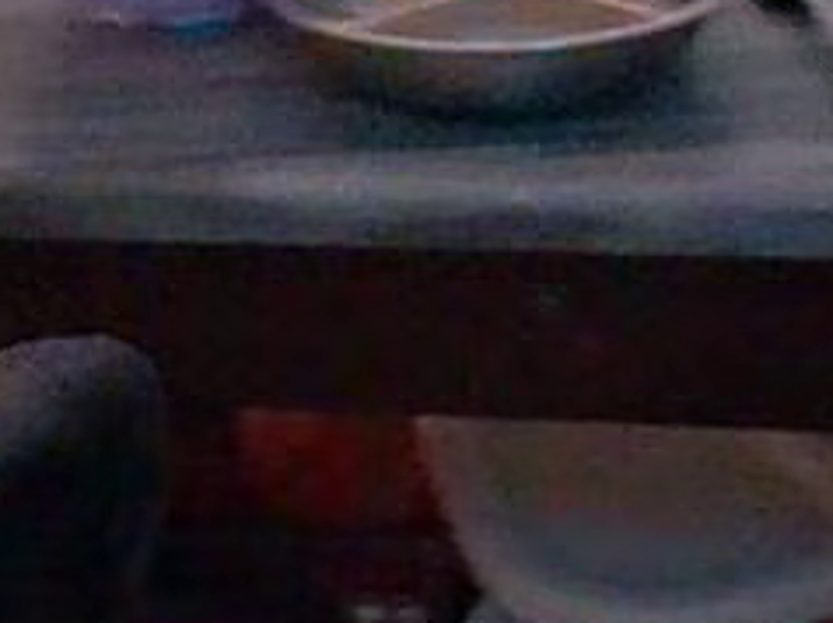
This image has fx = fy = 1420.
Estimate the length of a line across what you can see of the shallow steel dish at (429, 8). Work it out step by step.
Physical size: about 12.7 cm
Endpoints: (271, 8), (715, 8)
Size in pixels = 715 - 271 = 444 px
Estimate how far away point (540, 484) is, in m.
0.85
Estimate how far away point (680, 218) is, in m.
0.36
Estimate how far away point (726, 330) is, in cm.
37.6
